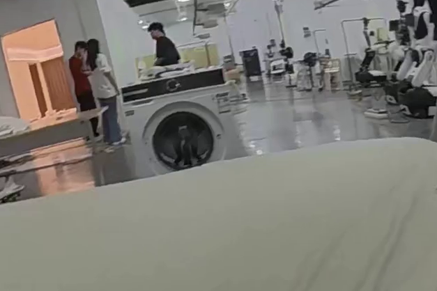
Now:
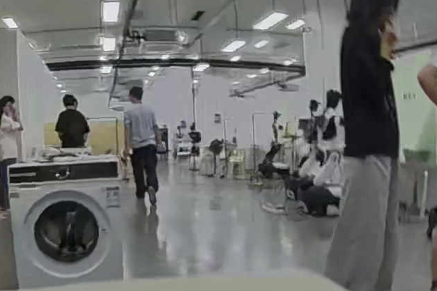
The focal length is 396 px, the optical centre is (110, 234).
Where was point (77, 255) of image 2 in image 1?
[193, 165]
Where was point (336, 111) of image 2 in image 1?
[424, 8]
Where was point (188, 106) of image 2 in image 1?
[274, 23]
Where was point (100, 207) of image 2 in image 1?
[212, 114]
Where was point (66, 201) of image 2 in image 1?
[179, 112]
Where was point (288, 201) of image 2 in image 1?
[389, 106]
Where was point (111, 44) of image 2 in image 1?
out of view
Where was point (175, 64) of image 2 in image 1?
out of view
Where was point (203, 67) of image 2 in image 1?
out of view
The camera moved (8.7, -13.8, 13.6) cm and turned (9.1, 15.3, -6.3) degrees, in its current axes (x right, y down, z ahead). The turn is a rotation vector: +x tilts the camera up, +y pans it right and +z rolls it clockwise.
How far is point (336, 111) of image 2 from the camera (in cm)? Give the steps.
In image 1: (424, 8)
Lens distortion: too large to triangulate
Depth by eye ~ 420.3 cm
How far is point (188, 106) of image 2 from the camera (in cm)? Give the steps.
In image 1: (274, 23)
Lens distortion: too large to triangulate
Depth by eye ~ 797.8 cm
